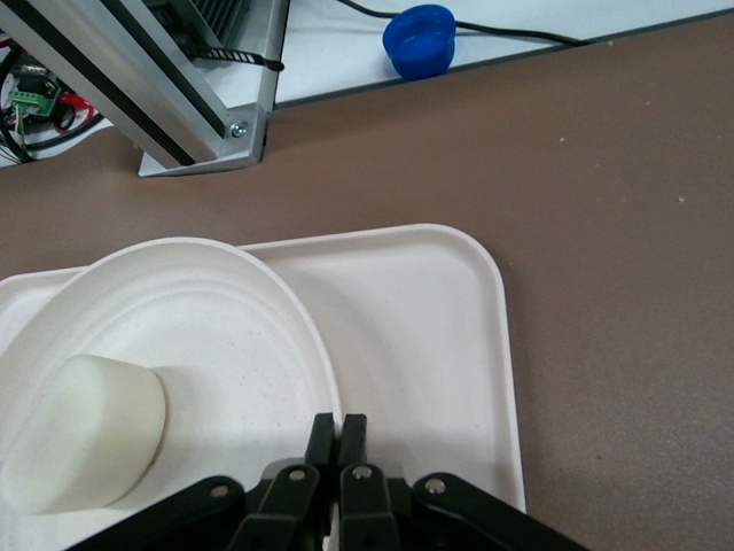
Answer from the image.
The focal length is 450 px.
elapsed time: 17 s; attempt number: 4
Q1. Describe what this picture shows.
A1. A black gripper reaches over a pale tray and dish with a whitish lump on a brown surface, with a metal frame, some wiring and a small blue object at the top.

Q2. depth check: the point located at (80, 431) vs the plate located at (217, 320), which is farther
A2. The plate.

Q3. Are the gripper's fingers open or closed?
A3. Closed, or nearly so

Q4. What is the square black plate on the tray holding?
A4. The plate is actually round and white, and it holds a smooth, off-white lump.

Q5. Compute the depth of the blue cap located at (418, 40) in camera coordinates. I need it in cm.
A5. 25.9 centimeters.

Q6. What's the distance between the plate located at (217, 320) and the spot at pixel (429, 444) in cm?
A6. 11.1 centimeters.

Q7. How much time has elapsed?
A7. 17 s

